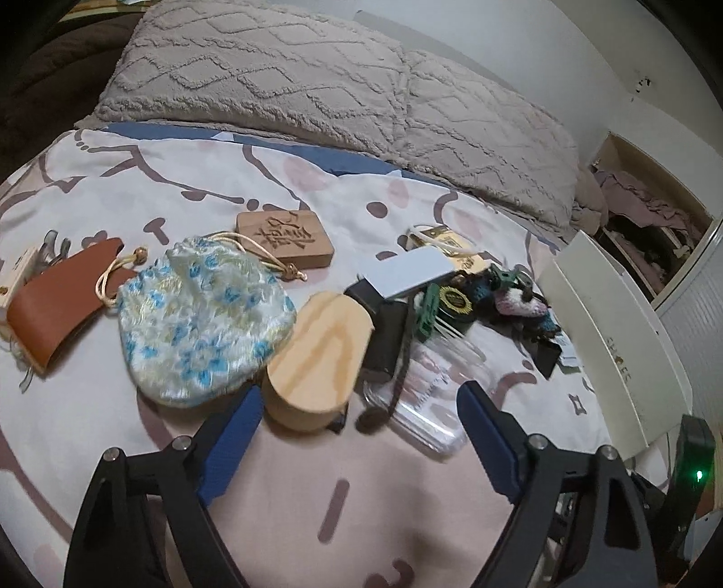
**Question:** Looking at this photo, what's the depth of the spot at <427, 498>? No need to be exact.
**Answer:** ~12 cm.

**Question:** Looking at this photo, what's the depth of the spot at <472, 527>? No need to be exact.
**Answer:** ~11 cm.

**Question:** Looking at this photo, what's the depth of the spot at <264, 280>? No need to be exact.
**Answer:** ~14 cm.

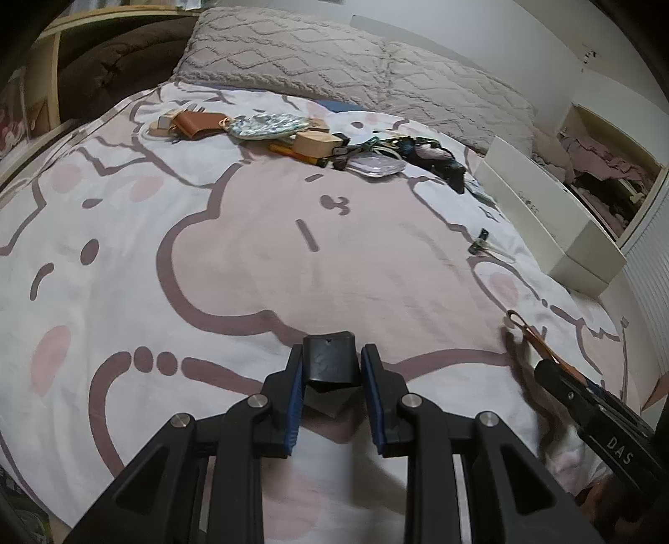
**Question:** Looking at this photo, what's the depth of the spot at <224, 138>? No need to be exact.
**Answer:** ~28 cm.

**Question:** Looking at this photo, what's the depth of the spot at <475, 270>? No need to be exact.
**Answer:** ~22 cm.

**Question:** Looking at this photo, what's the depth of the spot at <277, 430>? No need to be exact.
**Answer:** ~7 cm.

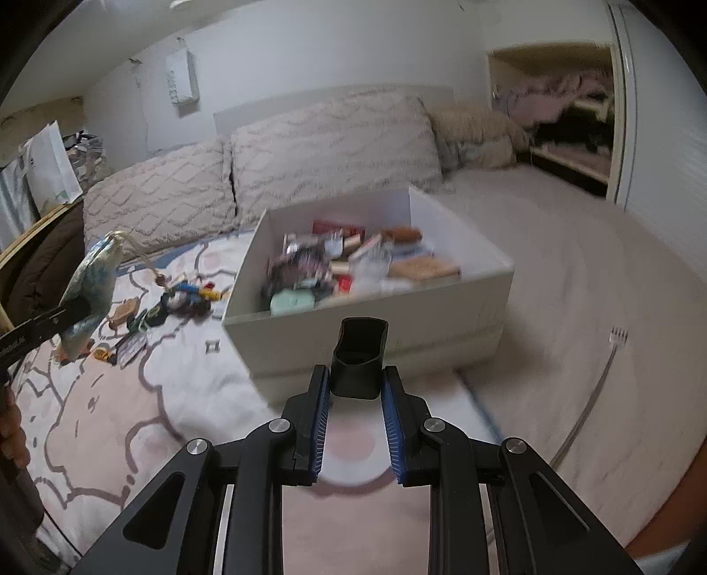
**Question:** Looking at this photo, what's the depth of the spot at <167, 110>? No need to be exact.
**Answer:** ~82 cm.

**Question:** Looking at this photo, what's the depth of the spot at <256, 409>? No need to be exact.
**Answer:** ~26 cm.

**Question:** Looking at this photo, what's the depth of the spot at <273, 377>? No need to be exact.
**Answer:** ~24 cm.

